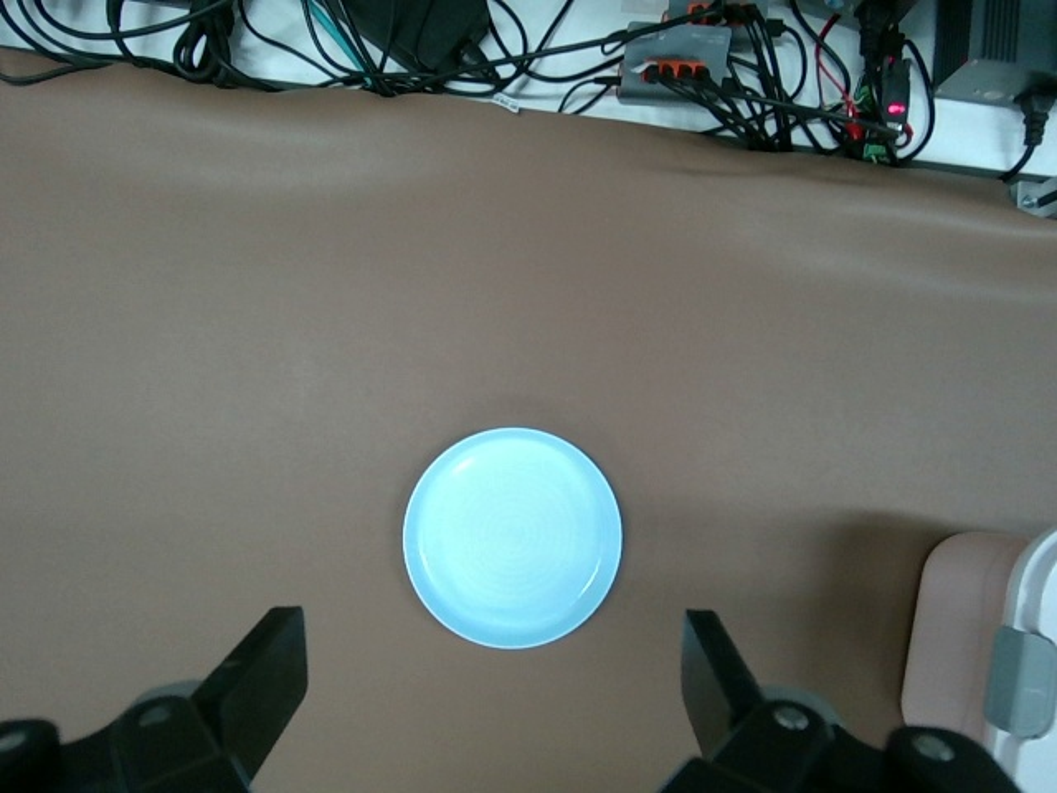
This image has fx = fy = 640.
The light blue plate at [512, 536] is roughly 18.4cm across.
